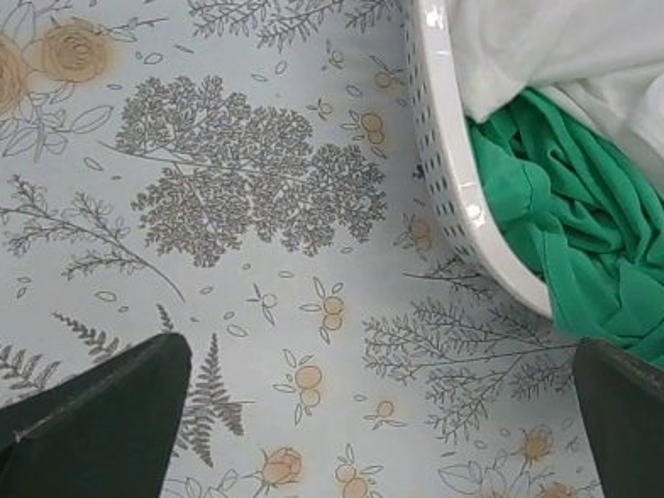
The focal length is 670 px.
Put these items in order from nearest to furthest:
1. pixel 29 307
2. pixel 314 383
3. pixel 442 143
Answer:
pixel 442 143, pixel 29 307, pixel 314 383

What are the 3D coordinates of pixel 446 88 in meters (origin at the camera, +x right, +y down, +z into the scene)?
(0.045, -0.062, 0.258)

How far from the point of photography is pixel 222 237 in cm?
31.9

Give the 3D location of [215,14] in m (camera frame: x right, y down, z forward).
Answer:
(-0.055, -0.113, 0.329)

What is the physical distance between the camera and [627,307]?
264 mm

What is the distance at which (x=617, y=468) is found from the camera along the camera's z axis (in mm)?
119

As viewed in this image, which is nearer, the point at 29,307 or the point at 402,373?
the point at 29,307

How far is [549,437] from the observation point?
1.158 ft

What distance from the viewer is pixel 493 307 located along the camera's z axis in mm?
352

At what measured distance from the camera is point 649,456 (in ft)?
0.34

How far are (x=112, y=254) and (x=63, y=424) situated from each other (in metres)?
0.22

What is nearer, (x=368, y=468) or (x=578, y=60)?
(x=578, y=60)

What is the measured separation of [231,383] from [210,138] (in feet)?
0.38

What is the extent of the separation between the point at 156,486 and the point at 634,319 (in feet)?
0.68

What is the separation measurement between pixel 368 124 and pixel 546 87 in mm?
90

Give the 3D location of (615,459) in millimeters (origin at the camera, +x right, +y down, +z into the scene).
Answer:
(54, 40, 120)

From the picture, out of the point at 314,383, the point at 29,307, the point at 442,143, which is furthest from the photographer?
the point at 314,383

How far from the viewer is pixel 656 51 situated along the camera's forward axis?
0.30 metres

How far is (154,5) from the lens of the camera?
1.056 ft

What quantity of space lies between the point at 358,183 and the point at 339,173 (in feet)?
0.04

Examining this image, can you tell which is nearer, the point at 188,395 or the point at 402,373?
the point at 188,395

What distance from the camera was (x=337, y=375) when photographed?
32.7 cm

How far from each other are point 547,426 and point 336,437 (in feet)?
0.40
